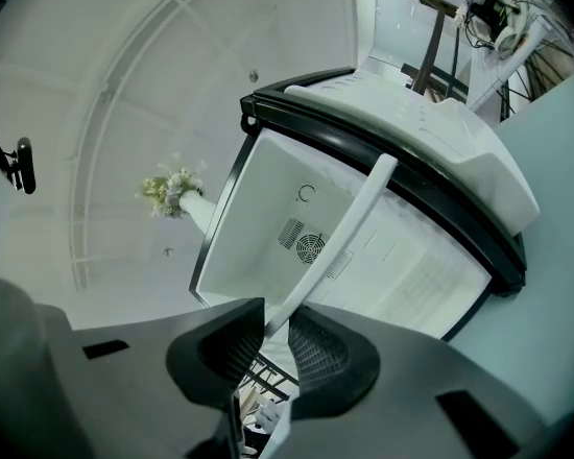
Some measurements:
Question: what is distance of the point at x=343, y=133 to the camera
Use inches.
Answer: Close to 5.5 in.

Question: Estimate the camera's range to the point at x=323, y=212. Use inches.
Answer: Somewhere near 15.4 in.

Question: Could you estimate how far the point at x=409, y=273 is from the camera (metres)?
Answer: 0.320 m or so.

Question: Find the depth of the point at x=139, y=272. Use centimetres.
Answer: 192.0 cm from the camera.

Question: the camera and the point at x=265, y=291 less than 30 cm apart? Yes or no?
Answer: no

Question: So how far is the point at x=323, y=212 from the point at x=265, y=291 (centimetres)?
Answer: Looks like 26.7 cm.

